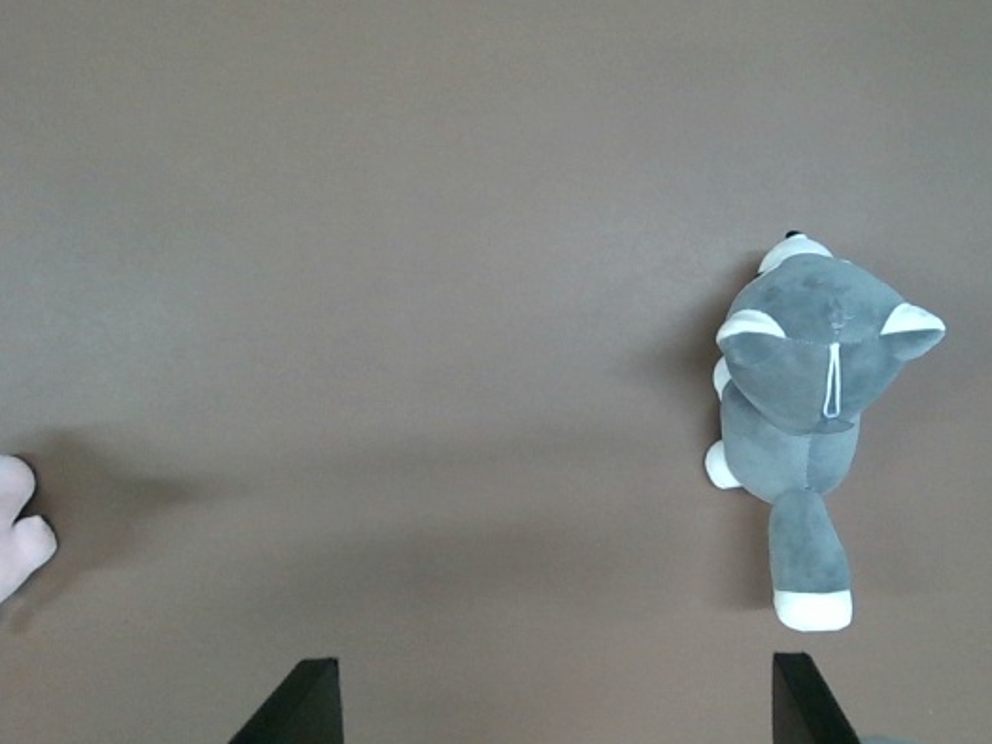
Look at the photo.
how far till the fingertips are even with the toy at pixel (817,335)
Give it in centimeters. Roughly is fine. 29 cm forward.
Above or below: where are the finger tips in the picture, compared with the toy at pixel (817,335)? In the picture, the finger tips are below the toy at pixel (817,335).
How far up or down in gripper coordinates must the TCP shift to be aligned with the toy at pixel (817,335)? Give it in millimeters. It's 66 mm up in the gripper's frame.
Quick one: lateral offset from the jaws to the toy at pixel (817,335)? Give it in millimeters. My estimate is 142 mm right.
